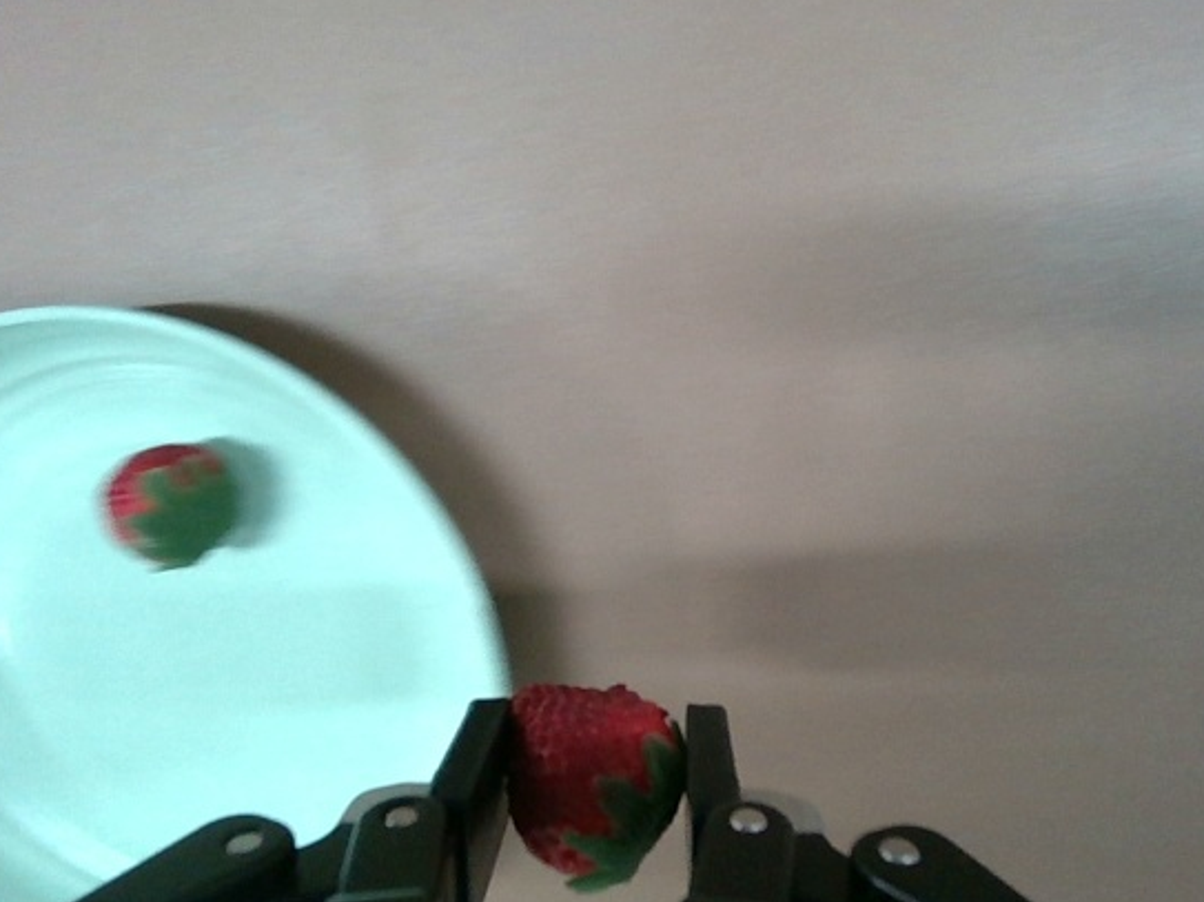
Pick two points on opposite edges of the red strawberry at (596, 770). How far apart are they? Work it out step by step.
Actual span ≈ 3.2 cm
Opposite edges: (596, 690), (596, 887)
Span in pixels = 887 − 690 = 197 px
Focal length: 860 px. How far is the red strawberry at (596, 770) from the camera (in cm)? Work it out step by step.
Distance = focal length × actual span / span in pixels = 860 × 3.2 / 197 = 14.0 cm
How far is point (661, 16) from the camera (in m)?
0.198
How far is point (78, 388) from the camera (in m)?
0.224
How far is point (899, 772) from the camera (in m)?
0.237
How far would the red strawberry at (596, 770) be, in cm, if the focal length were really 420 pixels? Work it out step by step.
Distance = focal length × actual span / span in pixels = 420 × 3.2 / 197 = 6.8 cm
